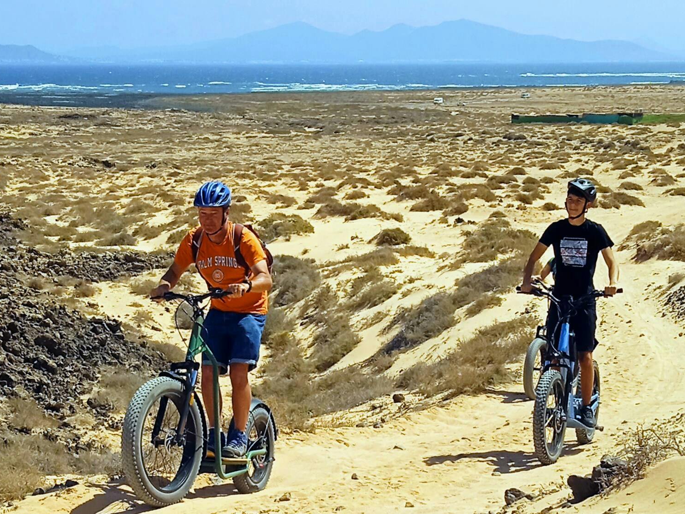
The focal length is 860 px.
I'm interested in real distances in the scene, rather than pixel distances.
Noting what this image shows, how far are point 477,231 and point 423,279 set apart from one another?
4.28 meters

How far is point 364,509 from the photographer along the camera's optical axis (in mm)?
5194

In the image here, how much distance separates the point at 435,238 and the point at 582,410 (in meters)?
14.7

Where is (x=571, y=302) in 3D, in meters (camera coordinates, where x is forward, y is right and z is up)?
(6.02, 1.60, -0.32)

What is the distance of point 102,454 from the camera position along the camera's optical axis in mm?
7843

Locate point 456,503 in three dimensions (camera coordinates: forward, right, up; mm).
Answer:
(5368, 709, -1540)

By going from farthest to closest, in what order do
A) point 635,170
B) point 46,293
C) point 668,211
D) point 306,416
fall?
1. point 635,170
2. point 668,211
3. point 46,293
4. point 306,416

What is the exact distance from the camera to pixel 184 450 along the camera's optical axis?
195 inches

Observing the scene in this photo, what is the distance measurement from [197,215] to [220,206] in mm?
20905

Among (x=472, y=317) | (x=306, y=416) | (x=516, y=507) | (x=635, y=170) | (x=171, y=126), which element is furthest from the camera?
(x=171, y=126)

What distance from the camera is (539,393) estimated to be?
582cm

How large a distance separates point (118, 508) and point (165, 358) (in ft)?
25.3

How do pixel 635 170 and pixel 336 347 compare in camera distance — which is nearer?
pixel 336 347

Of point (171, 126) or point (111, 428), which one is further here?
point (171, 126)

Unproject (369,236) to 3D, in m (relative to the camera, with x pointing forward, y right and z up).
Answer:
(21.58, 0.69, 0.52)

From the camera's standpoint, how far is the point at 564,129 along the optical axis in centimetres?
5603

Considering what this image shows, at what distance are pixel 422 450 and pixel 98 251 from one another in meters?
14.3

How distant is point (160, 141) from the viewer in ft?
187

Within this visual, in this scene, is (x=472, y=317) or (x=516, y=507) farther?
(x=472, y=317)

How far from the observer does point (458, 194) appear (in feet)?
87.7

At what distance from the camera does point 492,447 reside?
271 inches

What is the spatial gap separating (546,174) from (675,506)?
99.1 feet

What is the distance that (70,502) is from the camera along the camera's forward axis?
197 inches
